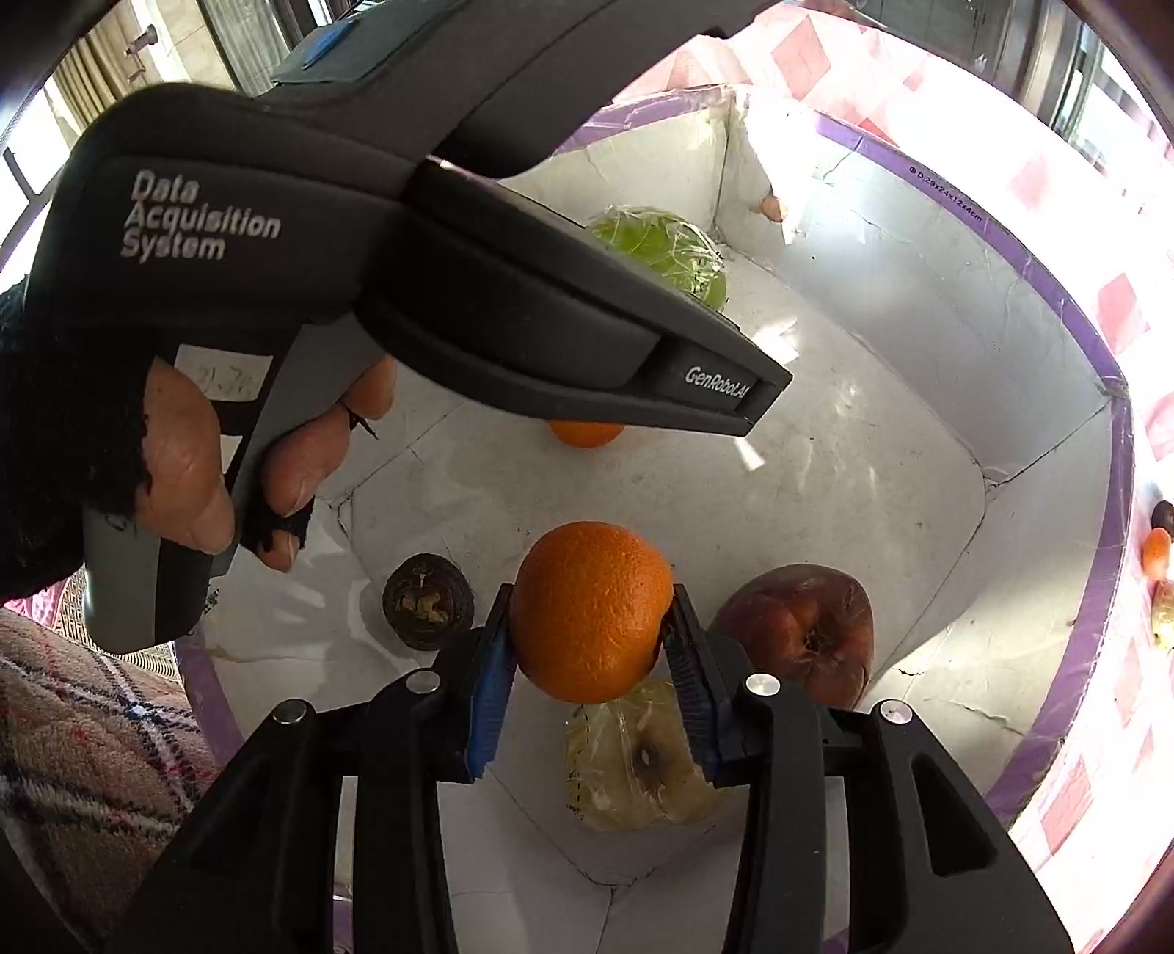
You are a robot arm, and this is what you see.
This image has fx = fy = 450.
- If the brown apple were pushed directly toward the centre of the photo, which way would it move in the image, right or left? Return JSON.
- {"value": "left"}
- To touch the dark fruit at (428,601), would the camera have to travel farther than the orange at (591,609) is from it? Return JSON.
- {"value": "yes"}
- Suppose someone pokes the brown apple so it slides right in the picture; does it go toward the centre or away from the centre of the frame? Return JSON.
- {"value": "away from the centre"}
- Which one, the pale wrapped fruit at (630,764) or the dark fruit at (428,601), is not the leftmost of the two? Return JSON.
- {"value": "the pale wrapped fruit"}
- Ranked by vertical place in the image, with rank 1 nearest the top edge, which of the pale wrapped fruit at (630,764) or the dark fruit at (428,601) has the higher-numbered rank? Return JSON.
- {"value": "the pale wrapped fruit"}
